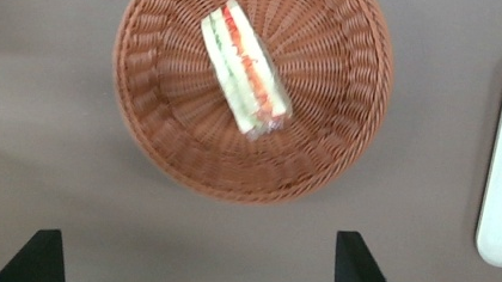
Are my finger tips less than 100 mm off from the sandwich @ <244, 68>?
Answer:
No.
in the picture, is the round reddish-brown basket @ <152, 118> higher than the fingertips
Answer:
Yes.
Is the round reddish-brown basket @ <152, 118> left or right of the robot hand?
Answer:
That's left.
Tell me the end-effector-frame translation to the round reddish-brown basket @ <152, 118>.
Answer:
Move 82 mm left, 42 mm down and 362 mm forward.
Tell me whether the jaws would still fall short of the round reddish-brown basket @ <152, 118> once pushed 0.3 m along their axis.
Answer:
Yes.
